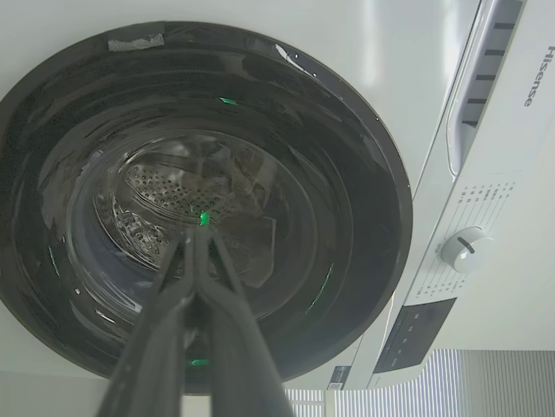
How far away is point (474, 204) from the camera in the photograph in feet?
1.575

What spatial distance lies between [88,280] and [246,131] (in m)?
0.292

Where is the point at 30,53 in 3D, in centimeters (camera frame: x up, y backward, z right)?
(15.4, -31.4, -23.9)

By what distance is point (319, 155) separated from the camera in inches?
14.97

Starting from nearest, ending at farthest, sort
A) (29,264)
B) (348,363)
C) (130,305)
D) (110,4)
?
(110,4) < (29,264) < (130,305) < (348,363)

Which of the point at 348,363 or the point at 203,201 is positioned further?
the point at 348,363

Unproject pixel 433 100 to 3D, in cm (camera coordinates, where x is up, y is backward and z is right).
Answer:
(10.7, -38.9, 15.0)

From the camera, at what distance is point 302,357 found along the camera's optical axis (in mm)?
503

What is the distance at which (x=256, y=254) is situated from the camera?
49.6 centimetres

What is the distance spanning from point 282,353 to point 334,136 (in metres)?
0.301

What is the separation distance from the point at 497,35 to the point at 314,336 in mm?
381

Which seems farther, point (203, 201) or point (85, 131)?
point (203, 201)

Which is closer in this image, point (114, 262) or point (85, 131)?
point (85, 131)

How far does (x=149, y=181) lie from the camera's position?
43.3 centimetres

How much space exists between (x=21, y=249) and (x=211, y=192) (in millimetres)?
243

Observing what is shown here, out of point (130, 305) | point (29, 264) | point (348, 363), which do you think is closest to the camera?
point (29, 264)

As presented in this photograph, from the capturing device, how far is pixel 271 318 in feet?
1.629

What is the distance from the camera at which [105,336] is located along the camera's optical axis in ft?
1.546

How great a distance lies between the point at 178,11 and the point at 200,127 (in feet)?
0.353

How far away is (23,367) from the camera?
0.536 meters

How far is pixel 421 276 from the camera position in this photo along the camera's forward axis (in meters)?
0.539

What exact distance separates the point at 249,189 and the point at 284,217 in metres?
0.055

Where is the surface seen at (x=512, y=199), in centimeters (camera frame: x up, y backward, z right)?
(1.0, -48.9, 28.0)
